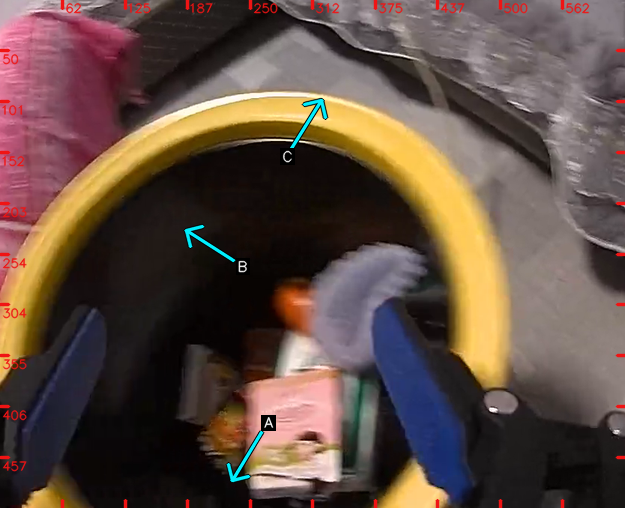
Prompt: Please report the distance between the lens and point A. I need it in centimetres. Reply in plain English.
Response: Looking through the camera, point A is about 32.5 centimeters away.

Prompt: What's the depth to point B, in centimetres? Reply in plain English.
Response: Seen from the camera, point B lies at a depth of 30.8 centimeters.

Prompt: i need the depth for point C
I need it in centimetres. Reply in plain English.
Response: From the lens, point C is about 23.8 centimeters away.

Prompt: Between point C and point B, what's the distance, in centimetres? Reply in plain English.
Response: The real-world distance between point C and point B is approximately 13.3 centimeters.

